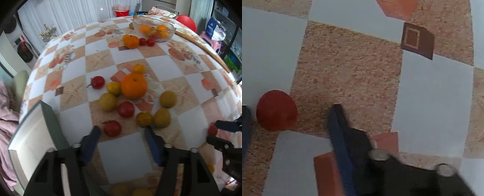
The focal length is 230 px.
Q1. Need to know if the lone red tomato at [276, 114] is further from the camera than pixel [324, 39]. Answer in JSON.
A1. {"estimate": false}

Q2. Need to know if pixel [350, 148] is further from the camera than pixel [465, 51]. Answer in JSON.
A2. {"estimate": false}

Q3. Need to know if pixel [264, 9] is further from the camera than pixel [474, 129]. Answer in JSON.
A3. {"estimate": false}

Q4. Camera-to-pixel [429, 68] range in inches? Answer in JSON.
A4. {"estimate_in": 6.0}

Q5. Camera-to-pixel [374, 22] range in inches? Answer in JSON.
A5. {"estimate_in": 5.6}

